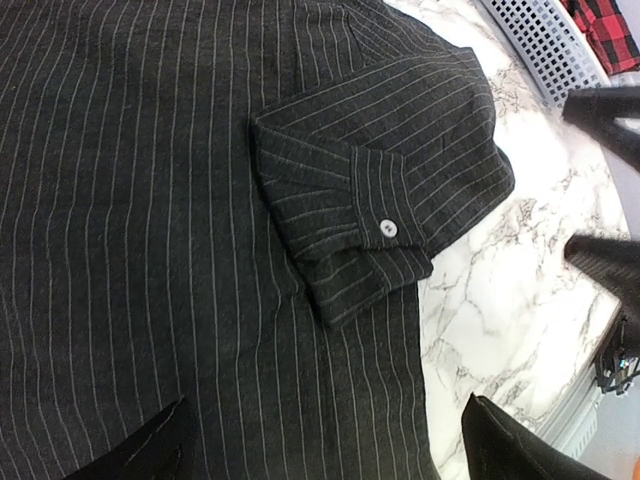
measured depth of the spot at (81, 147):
15.4 cm
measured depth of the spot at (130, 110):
16.8 cm
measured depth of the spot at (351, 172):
21.0 cm
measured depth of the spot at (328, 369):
19.2 cm
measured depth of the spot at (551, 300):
29.6 cm
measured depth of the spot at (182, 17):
18.3 cm
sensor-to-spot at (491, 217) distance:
27.6 cm
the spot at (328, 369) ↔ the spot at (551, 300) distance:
25.6 cm
